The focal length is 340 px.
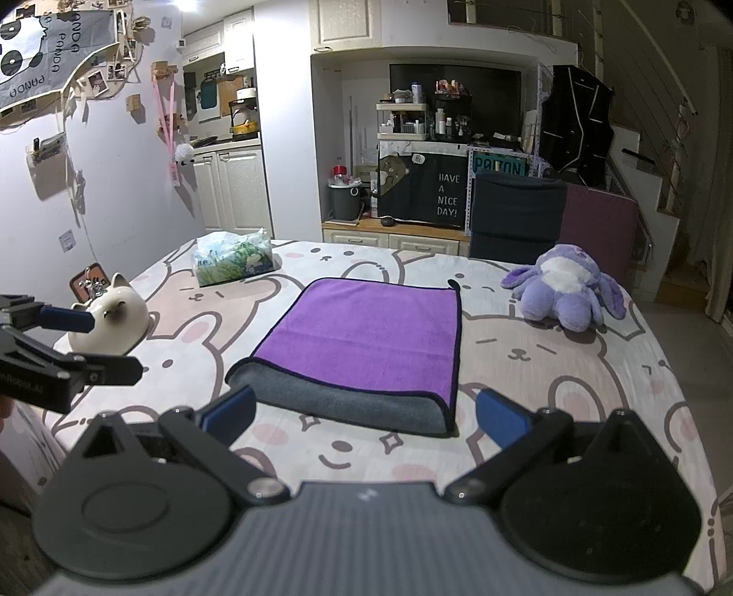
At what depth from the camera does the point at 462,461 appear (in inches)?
13.59

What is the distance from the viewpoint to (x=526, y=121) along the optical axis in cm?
189.7

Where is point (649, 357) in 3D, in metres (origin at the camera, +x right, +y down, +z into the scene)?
(0.502, 0.083, 0.448)

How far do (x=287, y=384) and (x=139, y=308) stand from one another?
0.357 m

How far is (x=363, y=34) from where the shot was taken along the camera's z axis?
1600 millimetres

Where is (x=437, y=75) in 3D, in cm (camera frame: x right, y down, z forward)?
(50.6, -170.3, 200.7)

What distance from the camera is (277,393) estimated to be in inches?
16.51

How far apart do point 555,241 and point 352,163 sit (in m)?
1.877

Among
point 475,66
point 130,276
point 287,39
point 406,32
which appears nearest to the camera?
point 130,276

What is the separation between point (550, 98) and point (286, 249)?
5.914 feet

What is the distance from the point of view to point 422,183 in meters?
2.194

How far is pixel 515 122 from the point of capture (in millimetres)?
2038

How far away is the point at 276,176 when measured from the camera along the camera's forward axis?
2.359 meters

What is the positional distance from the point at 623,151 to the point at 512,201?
120.9cm

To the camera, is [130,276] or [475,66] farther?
[475,66]

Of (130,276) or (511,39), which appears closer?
(130,276)

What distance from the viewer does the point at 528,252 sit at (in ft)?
4.300

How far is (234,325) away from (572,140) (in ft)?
6.726

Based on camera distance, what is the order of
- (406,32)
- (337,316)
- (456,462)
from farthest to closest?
(406,32) → (337,316) → (456,462)

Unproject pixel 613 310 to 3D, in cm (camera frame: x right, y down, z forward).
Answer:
(47.9, -0.1, 54.0)

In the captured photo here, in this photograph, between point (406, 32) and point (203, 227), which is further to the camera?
point (406, 32)

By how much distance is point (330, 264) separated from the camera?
755 millimetres

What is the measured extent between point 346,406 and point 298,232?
2.360 meters
